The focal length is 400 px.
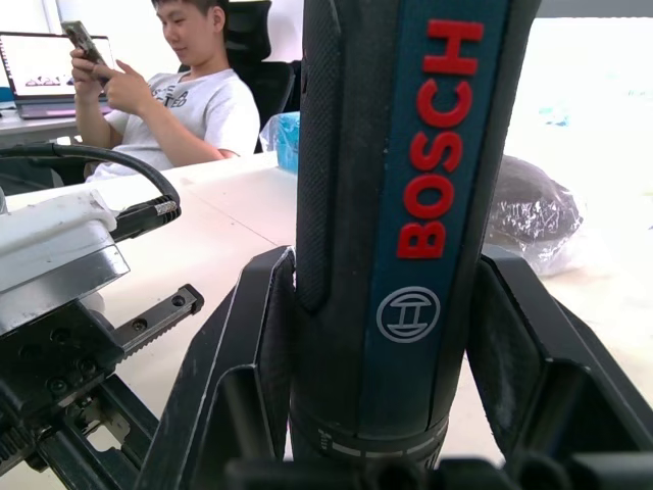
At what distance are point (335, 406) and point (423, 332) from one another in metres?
0.03

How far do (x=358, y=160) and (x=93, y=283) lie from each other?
93 mm

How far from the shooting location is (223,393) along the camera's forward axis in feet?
0.19

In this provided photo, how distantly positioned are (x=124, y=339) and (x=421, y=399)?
123 millimetres

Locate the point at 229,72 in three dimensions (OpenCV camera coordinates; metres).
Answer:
(-0.251, -0.432, 1.022)

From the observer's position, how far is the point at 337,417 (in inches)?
3.20

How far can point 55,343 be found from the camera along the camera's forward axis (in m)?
0.14

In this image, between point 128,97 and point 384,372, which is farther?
point 128,97

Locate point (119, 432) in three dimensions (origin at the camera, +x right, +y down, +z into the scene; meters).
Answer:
(-0.074, 0.069, 0.143)

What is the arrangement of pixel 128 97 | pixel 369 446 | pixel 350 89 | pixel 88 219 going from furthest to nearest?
pixel 128 97, pixel 88 219, pixel 369 446, pixel 350 89

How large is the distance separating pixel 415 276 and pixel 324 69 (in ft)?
0.12

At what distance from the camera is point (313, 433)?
3.40 inches

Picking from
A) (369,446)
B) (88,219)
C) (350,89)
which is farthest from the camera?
(88,219)

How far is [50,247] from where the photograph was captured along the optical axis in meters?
0.11

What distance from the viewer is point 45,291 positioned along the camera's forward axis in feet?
0.35

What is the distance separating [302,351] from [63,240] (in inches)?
3.01

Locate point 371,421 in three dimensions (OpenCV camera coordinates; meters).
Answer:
(0.009, 0.036, 0.080)

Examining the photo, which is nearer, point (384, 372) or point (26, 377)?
point (384, 372)

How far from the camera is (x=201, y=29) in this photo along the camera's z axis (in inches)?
38.99

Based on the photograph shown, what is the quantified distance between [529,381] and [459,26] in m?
0.05

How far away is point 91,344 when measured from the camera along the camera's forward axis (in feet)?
0.47

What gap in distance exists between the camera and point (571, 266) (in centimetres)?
40.1
